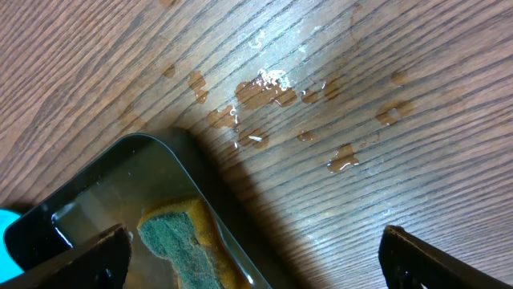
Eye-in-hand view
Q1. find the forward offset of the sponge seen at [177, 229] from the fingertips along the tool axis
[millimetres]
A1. Roughly 65 mm.

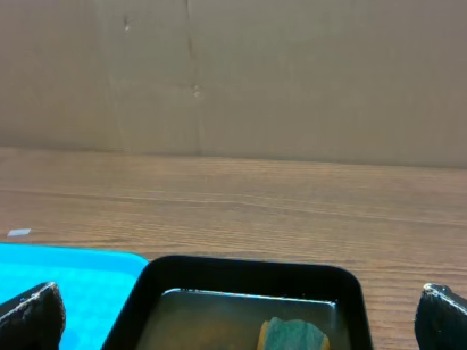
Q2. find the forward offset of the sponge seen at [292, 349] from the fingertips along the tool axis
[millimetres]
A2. Roughly 108 mm.

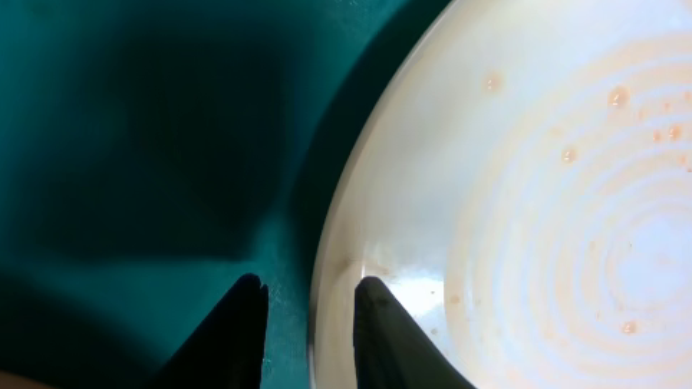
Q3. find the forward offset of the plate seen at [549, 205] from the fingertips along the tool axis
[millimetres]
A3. Roughly 22 mm.

